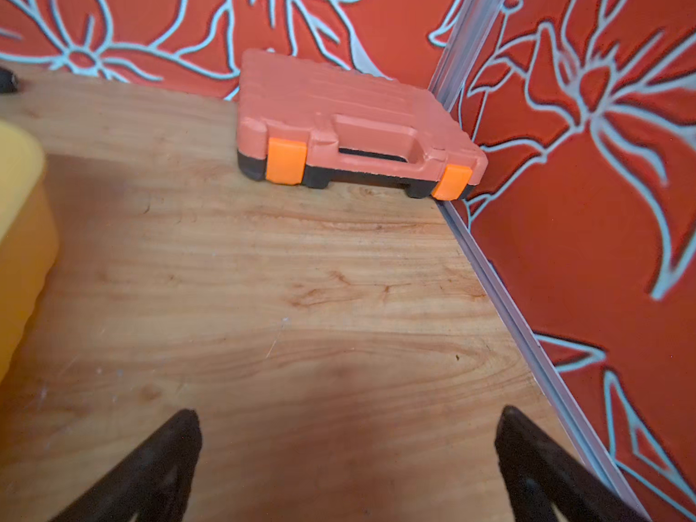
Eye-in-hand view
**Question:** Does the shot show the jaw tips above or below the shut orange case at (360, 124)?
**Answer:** below

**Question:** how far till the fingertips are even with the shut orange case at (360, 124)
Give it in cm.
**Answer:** 28.9

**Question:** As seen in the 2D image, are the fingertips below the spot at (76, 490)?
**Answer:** no

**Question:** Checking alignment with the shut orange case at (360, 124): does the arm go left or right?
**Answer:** right

